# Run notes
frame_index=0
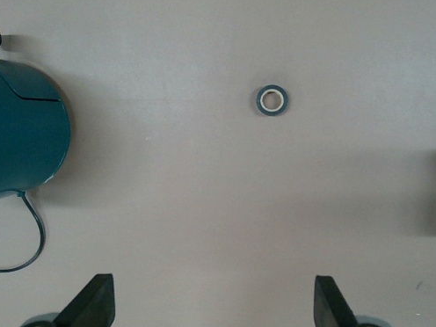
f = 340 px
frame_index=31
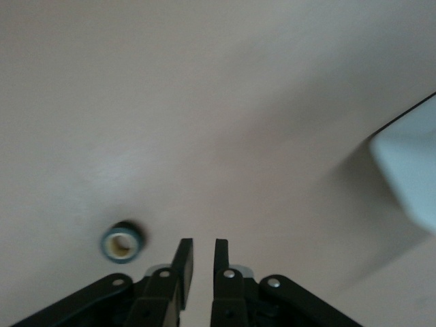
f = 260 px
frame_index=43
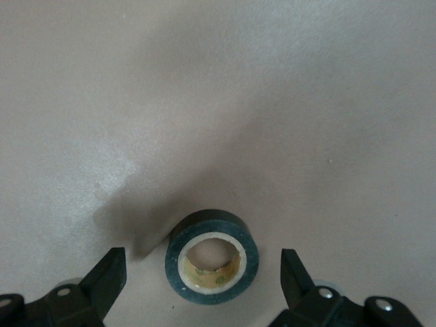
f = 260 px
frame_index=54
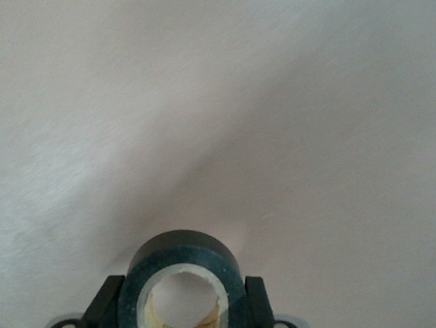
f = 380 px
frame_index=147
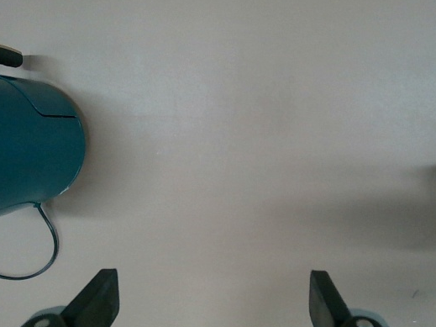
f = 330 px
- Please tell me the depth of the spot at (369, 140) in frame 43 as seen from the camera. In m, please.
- About 0.16 meters from the camera.
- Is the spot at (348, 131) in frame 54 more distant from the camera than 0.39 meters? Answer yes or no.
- No
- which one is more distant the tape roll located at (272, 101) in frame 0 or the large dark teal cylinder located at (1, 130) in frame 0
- The tape roll.
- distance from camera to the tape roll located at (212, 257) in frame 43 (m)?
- Approximately 0.16 meters.
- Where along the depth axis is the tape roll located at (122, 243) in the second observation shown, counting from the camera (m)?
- That's 0.35 meters.
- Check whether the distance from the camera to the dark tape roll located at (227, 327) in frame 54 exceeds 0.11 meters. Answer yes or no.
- Yes
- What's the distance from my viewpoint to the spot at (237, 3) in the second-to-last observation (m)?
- The spot at (237, 3) in the second-to-last observation sits about 0.17 meters away.
